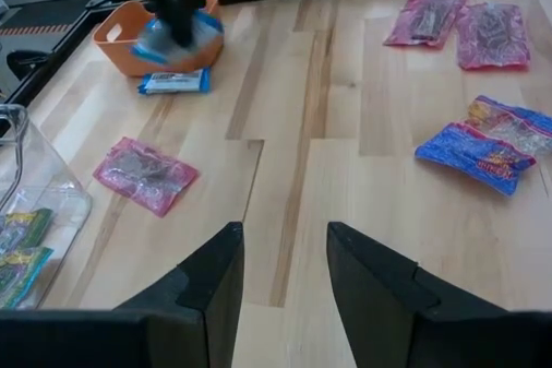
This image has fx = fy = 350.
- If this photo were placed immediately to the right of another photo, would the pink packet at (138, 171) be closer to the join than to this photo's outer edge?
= yes
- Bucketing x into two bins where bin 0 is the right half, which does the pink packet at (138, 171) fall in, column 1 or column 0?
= column 1
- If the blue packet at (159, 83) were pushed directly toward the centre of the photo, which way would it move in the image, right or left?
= right
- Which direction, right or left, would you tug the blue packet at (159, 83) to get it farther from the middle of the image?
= left
